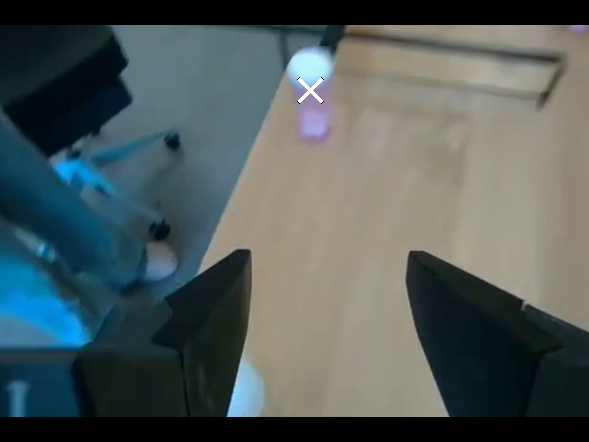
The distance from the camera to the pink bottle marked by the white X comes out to 24.8 cm.
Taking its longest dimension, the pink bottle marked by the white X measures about 6.5 cm.
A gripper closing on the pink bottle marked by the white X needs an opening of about 2.4 cm.
